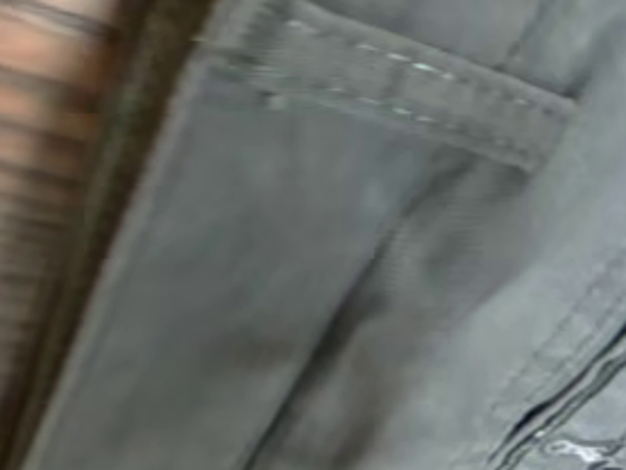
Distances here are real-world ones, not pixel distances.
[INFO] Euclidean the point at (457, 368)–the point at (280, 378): 0.032 meters
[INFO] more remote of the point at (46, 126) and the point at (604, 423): The point at (604, 423)
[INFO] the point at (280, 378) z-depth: 0.120 meters
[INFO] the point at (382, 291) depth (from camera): 0.117 meters
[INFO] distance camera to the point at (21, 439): 0.122 meters
